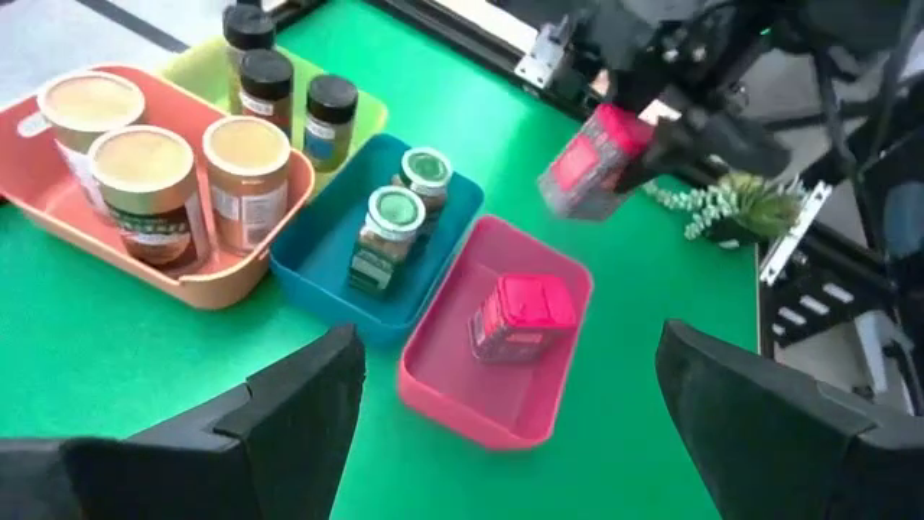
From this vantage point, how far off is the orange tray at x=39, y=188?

36.9 centimeters

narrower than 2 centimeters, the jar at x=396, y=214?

no

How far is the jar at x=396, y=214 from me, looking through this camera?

36.2 centimeters

